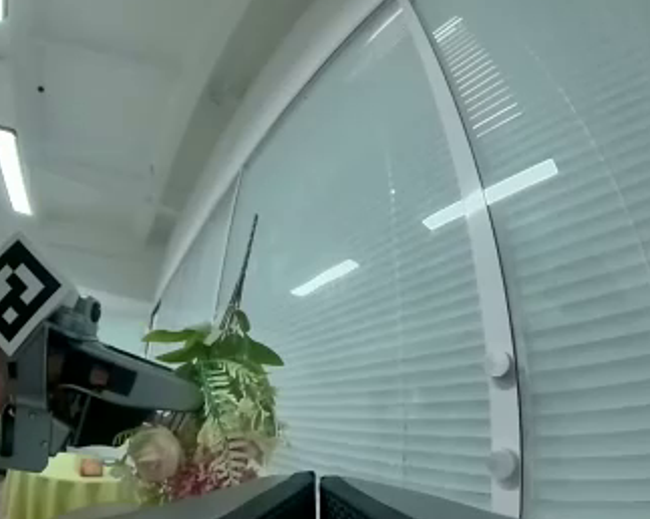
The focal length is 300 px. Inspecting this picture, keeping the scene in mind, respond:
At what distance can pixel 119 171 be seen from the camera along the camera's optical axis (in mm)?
2719

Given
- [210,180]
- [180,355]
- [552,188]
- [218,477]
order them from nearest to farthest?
[218,477]
[180,355]
[552,188]
[210,180]

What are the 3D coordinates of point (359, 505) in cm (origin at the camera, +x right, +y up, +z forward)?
(1.1, -7.1, 6.9)

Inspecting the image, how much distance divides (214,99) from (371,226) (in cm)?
234.9

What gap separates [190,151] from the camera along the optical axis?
8.809ft

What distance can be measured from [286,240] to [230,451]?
0.721 meters

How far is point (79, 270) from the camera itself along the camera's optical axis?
2.986 metres

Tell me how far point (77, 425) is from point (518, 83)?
688 mm

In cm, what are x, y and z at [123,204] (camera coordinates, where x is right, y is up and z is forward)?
(-223.0, 69.8, 306.4)

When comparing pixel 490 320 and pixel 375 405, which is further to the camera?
pixel 375 405

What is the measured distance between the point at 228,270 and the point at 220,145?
162.9 cm

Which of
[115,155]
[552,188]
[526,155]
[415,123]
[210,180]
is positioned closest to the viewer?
[552,188]

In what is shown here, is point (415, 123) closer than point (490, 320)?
No

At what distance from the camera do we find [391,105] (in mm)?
680

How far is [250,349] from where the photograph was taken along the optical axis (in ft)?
0.764

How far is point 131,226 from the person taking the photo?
3356 mm

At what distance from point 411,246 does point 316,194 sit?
1.299ft

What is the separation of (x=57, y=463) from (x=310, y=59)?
2.319 m

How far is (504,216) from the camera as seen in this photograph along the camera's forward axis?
0.375 meters

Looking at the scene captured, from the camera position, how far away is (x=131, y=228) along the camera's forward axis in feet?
11.109

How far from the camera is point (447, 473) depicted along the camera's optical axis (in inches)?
11.57

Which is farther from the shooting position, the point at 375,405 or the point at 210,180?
the point at 210,180

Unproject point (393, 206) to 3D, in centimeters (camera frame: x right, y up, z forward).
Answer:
(12.5, 10.0, 55.9)
